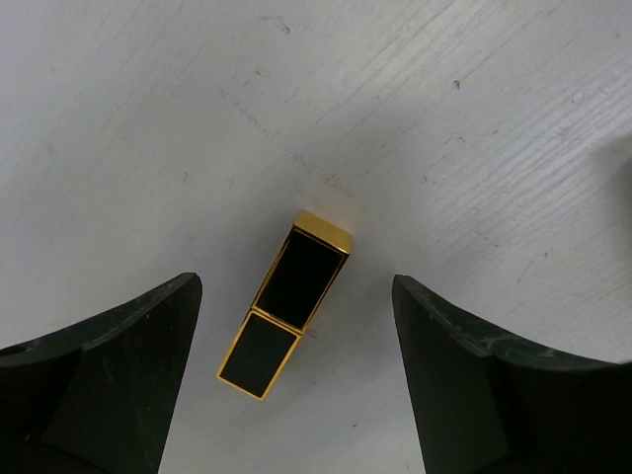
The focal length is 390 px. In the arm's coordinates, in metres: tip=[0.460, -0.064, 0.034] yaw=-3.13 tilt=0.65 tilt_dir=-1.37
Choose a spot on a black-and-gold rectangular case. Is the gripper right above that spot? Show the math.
Black-and-gold rectangular case: pixel (286, 306)
Going straight down, the gripper lands at: (294, 284)
Gap right in the picture ≈ -0.001 m
Gap up in the picture ≈ -0.005 m
Picture right, in the arm's axes = (cos(yaw), sin(yaw)) = (cos(-3.13), sin(-3.13)) = (-1.000, -0.012)
Picture up, in the arm's axes = (-sin(yaw), cos(yaw)) = (0.012, -1.000)
Move = gap right × picture right + gap up × picture up = -0.001 × (-1.000, -0.012) + (-0.005) × (0.012, -1.000) = (0.001, 0.005) m
New position = tip + move = (0.460, -0.064) + (0.001, 0.005) = (0.461, -0.059) m
Length of the move = √(0.001² + 0.005²) = 0.005 m
Lined up (within 0.02 m)? 0.005 < 0.02, so yes
